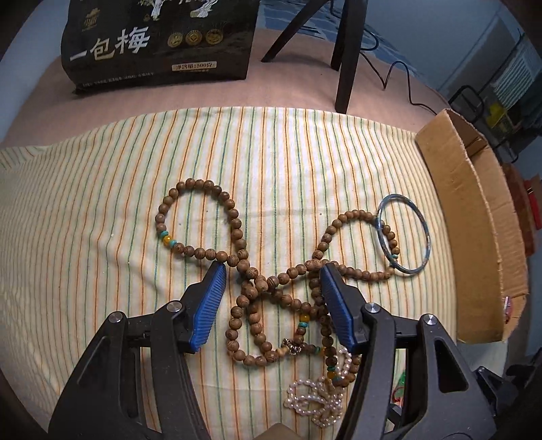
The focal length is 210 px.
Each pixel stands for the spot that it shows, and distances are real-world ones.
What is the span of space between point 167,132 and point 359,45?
208 millimetres

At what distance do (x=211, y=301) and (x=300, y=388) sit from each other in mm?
82

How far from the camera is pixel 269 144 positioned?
0.155 metres

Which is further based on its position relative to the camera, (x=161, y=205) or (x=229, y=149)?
(x=229, y=149)

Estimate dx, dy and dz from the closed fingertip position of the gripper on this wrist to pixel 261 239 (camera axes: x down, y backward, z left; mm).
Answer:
(-19, 4, 6)

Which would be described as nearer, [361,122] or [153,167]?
[153,167]

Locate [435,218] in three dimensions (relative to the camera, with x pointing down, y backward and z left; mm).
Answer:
(5, -165, -168)

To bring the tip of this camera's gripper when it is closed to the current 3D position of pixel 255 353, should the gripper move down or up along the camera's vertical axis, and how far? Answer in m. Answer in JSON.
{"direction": "down", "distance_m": 0.045}

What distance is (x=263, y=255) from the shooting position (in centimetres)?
12.3

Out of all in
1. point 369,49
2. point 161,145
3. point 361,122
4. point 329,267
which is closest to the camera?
point 329,267

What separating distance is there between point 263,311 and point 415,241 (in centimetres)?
13.9

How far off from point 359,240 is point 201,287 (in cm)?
10.9

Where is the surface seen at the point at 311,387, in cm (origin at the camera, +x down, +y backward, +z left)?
(10.8, -9.5, -2.5)

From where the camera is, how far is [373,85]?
0.253 metres

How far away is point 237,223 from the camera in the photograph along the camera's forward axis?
4.91 inches

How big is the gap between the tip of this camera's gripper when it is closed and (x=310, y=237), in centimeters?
3.2

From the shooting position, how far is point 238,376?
9.2cm

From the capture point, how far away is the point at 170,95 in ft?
0.533

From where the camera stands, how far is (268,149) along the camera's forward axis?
15.2 cm

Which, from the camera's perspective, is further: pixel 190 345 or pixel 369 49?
pixel 369 49

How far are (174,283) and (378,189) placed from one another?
16.9 centimetres

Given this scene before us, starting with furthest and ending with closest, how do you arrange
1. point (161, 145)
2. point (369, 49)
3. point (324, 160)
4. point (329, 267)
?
point (369, 49)
point (324, 160)
point (161, 145)
point (329, 267)

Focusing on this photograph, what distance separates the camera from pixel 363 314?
0.071m

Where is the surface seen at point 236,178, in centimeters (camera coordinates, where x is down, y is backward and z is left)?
(-2.4, -13.8, 2.4)

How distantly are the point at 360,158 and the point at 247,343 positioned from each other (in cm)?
16.8

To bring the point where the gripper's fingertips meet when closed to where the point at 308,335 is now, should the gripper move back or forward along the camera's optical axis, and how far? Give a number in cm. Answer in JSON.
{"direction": "back", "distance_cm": 2.2}

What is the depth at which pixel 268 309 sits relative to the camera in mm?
111
